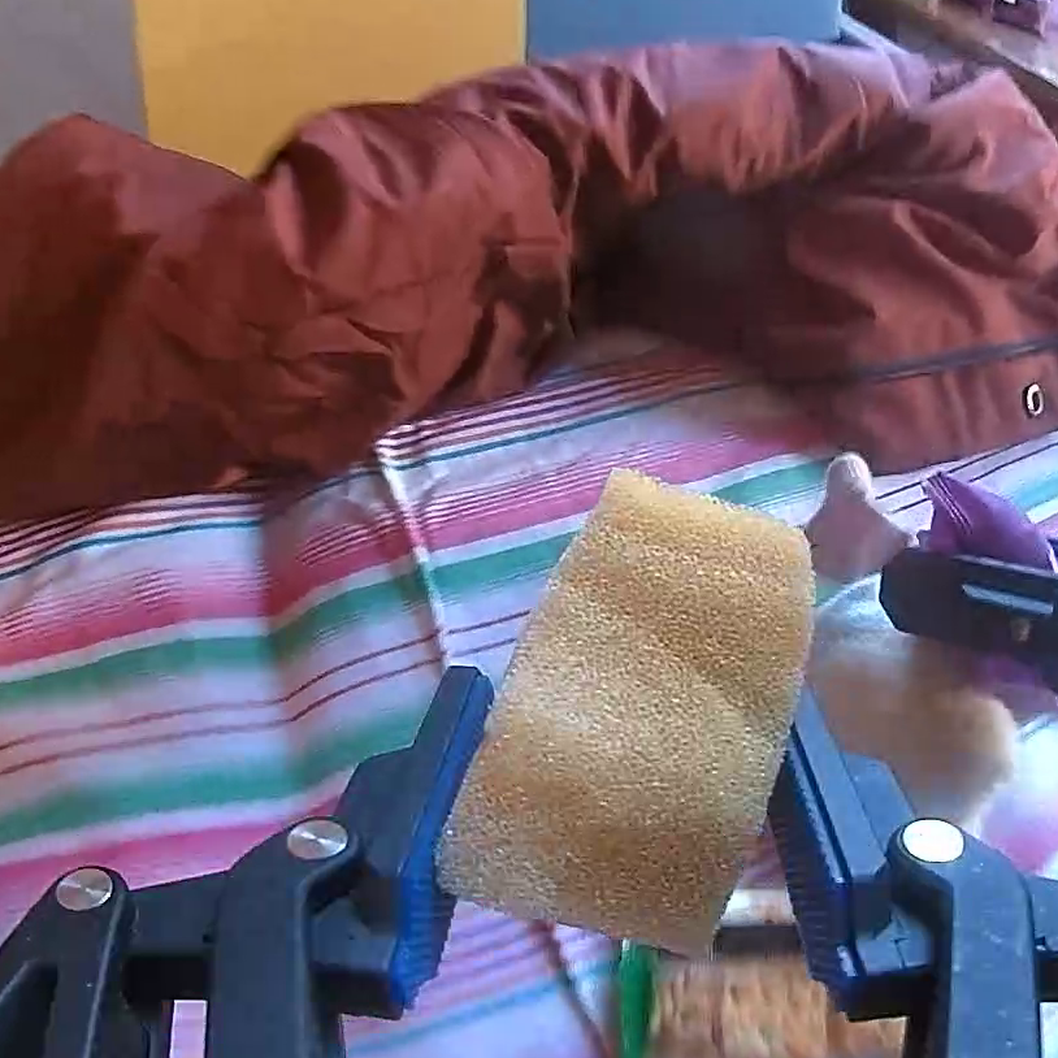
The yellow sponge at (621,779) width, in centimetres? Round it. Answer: 4 cm
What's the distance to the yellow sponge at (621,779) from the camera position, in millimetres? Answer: 95 mm
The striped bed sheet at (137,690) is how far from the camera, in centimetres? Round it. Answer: 21 cm
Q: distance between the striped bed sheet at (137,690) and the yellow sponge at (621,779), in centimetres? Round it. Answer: 19 cm
